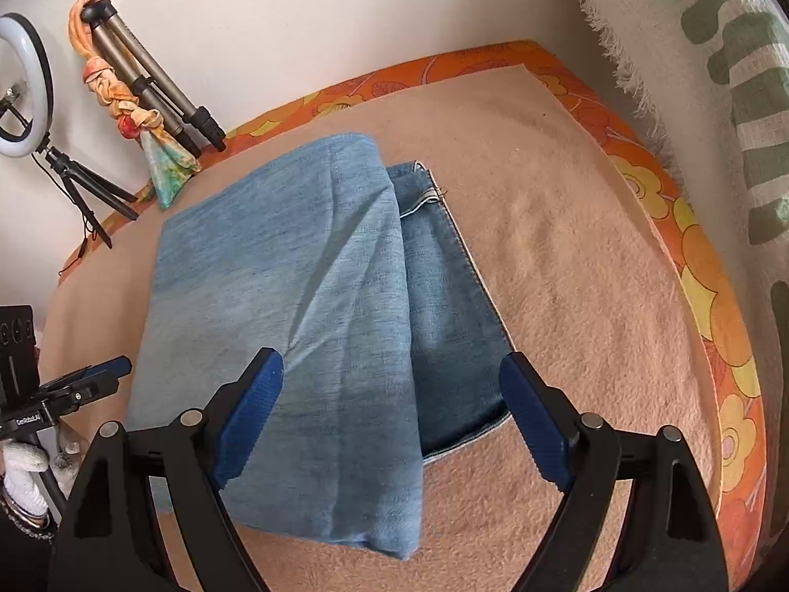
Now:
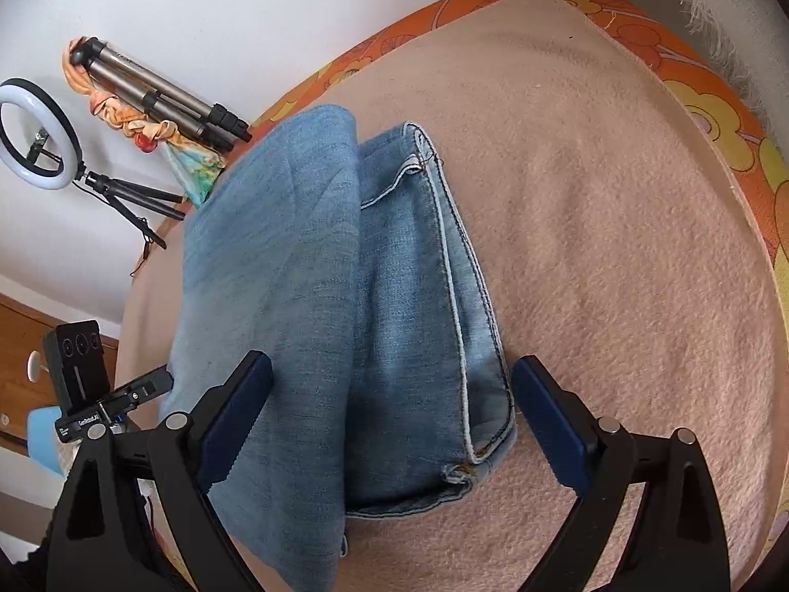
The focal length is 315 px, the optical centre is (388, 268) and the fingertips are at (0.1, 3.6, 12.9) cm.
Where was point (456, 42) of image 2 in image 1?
[447, 100]
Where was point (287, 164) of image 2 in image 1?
[328, 176]
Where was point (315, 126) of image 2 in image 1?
[356, 149]
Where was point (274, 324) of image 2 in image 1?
[320, 308]
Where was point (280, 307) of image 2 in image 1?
[330, 295]
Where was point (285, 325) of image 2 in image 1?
[337, 307]
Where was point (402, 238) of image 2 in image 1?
[425, 249]
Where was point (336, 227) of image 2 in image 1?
[388, 232]
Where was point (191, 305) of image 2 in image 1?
[169, 302]
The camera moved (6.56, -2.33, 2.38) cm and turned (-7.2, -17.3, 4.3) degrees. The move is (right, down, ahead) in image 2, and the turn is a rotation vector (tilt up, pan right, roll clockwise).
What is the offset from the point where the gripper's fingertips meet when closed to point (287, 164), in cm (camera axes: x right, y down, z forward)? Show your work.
Same point in image 1: (328, 176)
Lens distortion: small
With the camera's turn undone = (328, 176) rotated by (7.2, 17.3, -4.3) degrees = (415, 134)
Disparity in x = 415 - 287 = 128 px
Pixels from centre = 415 - 388 = 27 px
Depth = (focal length · move right - pixels from centre · move ahead) / disparity = (315 · 6.56 - 27 · 2.38) / 128 = (2066.4 - 64.26) / 128 = 2002.14 / 128 = 15.6 cm
Right of the camera ≈ -5.4 cm
Down from the camera ≈ -5.6 cm
Offset = (right, down, depth) - fingertips = (-5.4, -5.6, 15.6) - (0.1, 3.6, 12.9) = (-5.5, -9.2, 2.7) cm
Would the fingertips close on that exact spot? no
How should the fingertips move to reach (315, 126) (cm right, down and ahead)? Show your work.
Same point in image 1: (356, 149)
Lens distortion: small
With the camera's turn undone = (356, 149) rotated by (7.2, 17.3, -4.3) degrees = (442, 99)
Disparity in x = 442 - 315 = 127 px
Pixels from centre = 442 - 388 = 54 px
Depth = (focal length · move right - pixels from centre · move ahead) / disparity = (315 · 6.56 - 54 · 2.38) / 127 = (2066.4 - 128.52) / 127 = 1937.88 / 127 = 15.3 cm
Right of the camera ≈ -3.9 cm
Down from the camera ≈ -7.6 cm
Offset = (right, down, depth) - fingertips = (-3.9, -7.6, 15.3) - (0.1, 3.6, 12.9) = (-4.0, -11.2, 2.4) cm
Would the fingertips close on that exact spot? no
